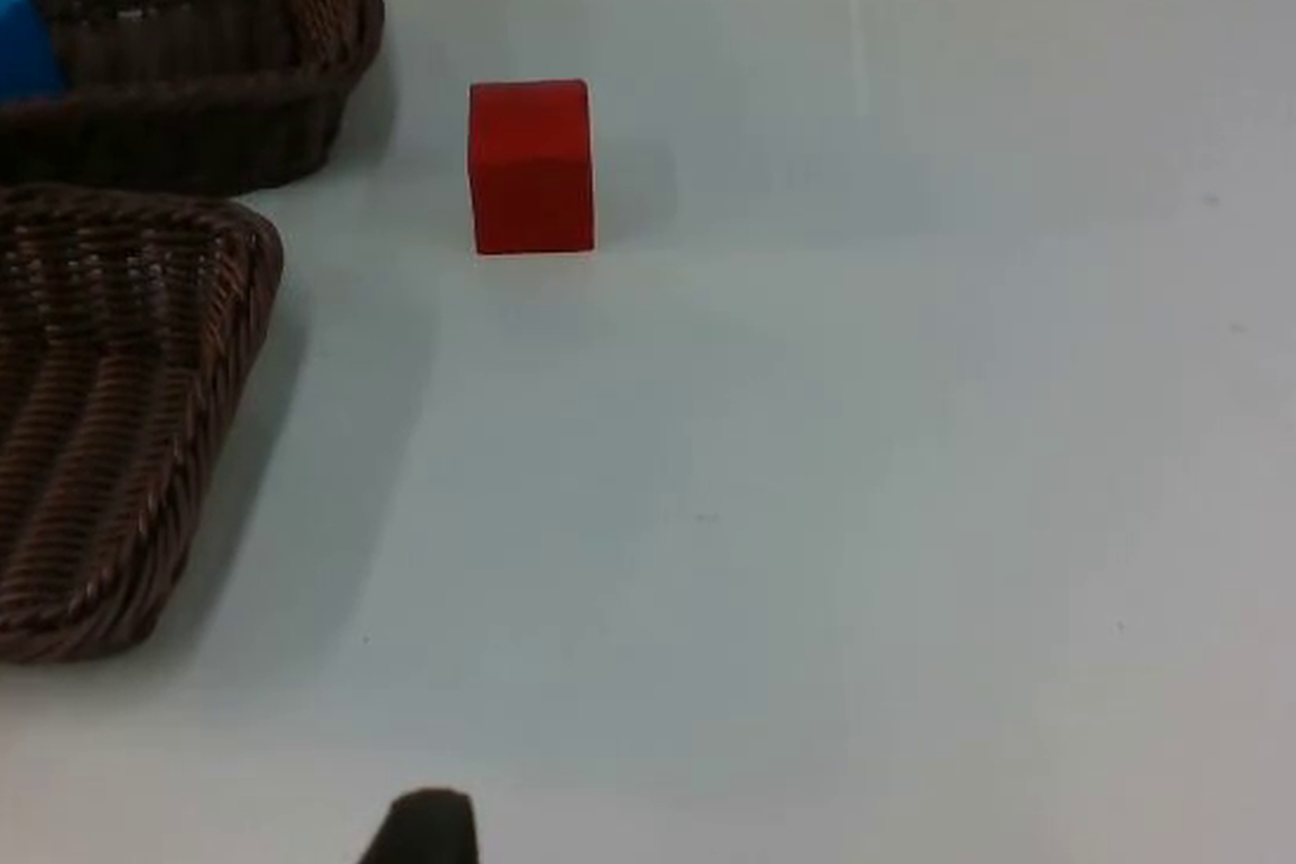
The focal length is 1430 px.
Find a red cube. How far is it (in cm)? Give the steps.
Location: (534, 166)
Edges: (531, 81), (531, 253)
Span in the image = 253 - 81 = 172 px
Real span ~ 6.8 cm
Distance = focal length * real span / span in the image = 1430 * 6.8 / 172 = 56.5 cm
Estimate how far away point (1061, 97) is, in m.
0.637
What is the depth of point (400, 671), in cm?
46.5
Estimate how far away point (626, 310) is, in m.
0.567
